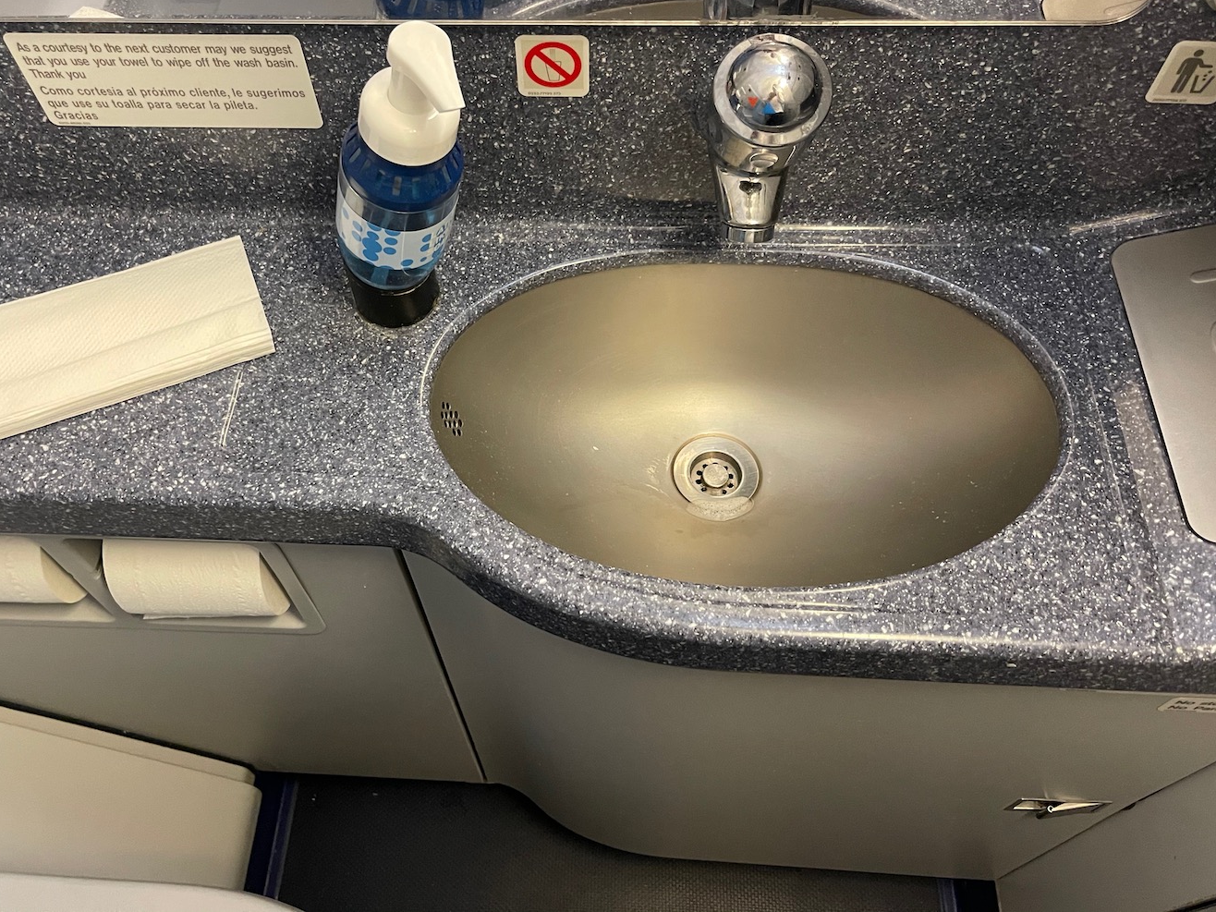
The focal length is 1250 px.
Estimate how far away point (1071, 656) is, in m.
0.561
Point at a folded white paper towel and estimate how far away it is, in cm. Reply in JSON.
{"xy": [68, 351], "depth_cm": 66.7}
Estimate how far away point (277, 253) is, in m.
0.721
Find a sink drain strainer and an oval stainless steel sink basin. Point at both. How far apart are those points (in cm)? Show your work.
Sink drain strainer: at (716, 471), depth ≈ 75.2 cm
Oval stainless steel sink basin: at (747, 424), depth ≈ 76.0 cm
Difference in the image plane ≈ 3.5 cm
Depth difference = 76.0 − 75.2 = 0.8 cm
Total distance = √(difference in the image plane² + depth difference²) = √(3.5² + 0.8²) = 3.6 cm
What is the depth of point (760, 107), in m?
0.601
